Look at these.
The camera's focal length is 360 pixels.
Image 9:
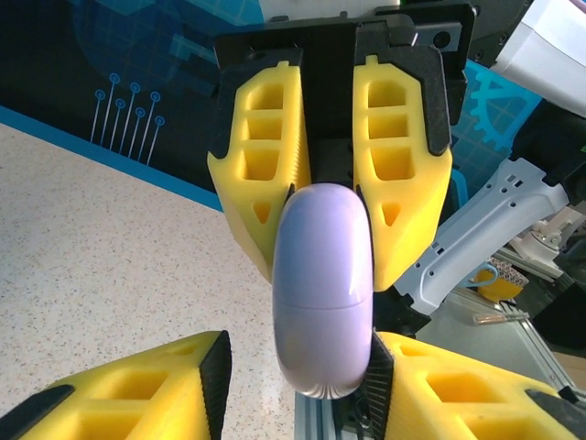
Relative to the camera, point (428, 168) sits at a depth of 9.0 centimeters.
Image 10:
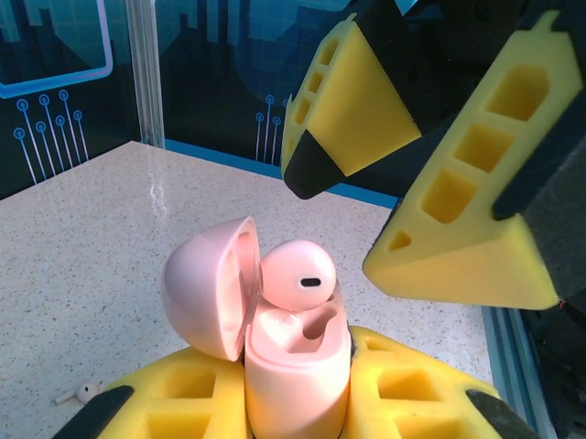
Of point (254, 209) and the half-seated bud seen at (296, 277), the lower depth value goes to the half-seated bud seen at (296, 277).
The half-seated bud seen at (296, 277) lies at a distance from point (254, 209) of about 52.9 centimeters.
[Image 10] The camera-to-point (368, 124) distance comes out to 13.9 centimeters.
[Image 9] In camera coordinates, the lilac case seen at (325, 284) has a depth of 6.9 centimeters.
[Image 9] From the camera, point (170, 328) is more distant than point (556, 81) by 15.0 centimeters.
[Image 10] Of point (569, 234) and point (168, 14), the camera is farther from point (168, 14).
